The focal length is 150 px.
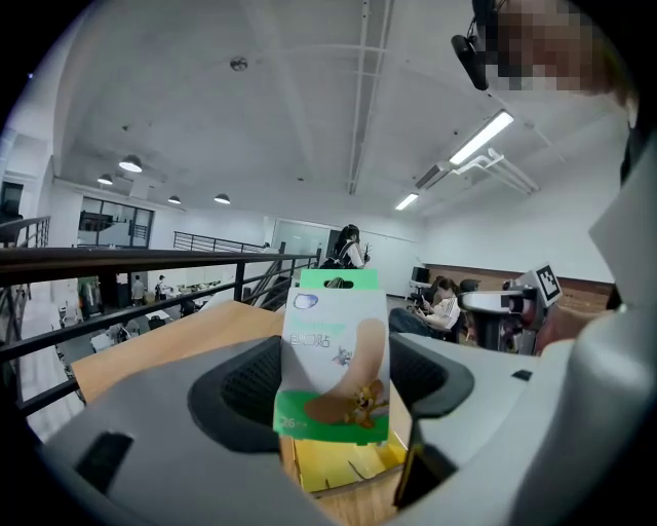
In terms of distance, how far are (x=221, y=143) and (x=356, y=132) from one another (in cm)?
334.3

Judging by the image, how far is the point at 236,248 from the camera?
5.516 metres

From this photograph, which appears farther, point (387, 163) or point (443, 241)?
point (443, 241)

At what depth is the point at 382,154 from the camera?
2.913m

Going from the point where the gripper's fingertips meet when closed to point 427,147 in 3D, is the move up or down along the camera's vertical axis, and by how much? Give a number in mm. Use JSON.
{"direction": "up", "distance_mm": 2212}

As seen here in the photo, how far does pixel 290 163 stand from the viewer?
12.814 ft

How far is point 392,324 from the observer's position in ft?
5.400

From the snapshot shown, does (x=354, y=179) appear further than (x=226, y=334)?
Yes

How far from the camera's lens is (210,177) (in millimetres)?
4400

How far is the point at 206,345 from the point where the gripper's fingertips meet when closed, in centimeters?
56.5

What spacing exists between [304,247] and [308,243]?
0.198 m

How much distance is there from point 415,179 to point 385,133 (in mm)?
1673

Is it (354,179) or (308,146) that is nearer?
(308,146)

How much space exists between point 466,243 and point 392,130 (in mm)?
3045

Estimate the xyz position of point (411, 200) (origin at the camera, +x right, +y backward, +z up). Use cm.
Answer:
(202.6, -355.0, 154.2)

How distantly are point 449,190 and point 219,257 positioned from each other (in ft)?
12.761

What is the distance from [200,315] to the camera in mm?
552

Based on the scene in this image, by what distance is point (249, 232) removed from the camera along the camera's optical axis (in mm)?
5518

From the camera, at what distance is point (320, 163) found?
386.6cm

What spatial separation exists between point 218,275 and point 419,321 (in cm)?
768.6

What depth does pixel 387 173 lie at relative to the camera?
3.559 meters

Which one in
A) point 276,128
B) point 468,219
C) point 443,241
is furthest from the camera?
point 443,241

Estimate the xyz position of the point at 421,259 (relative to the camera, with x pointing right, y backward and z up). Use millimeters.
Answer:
(3220, -5103, 67)

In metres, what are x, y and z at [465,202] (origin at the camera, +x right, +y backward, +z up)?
(3.495, -3.153, 1.526)

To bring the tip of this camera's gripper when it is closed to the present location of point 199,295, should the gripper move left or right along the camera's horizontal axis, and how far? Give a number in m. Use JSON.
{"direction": "left", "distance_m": 0.738}

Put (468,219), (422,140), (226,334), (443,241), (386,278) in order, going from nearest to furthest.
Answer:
(226,334) → (422,140) → (468,219) → (443,241) → (386,278)

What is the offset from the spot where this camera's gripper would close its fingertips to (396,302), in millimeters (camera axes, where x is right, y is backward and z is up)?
(2149, -4705, -1316)
